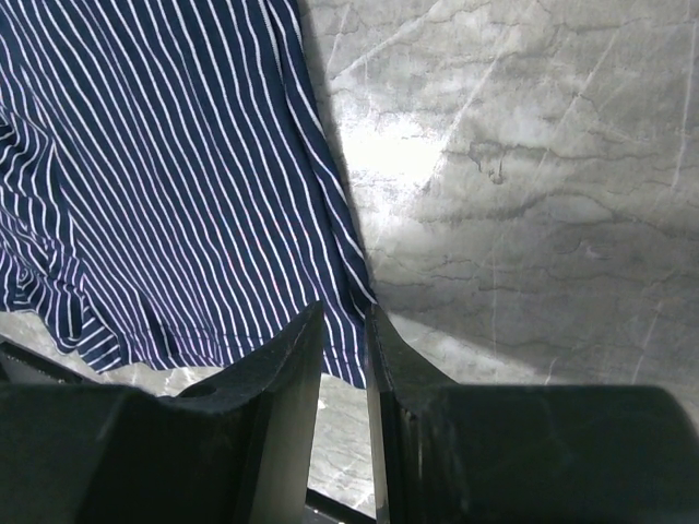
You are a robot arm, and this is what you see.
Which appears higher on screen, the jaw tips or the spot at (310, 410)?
The jaw tips.
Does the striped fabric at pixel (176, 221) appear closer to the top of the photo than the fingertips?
Yep.
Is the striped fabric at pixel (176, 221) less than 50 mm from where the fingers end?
Nope.
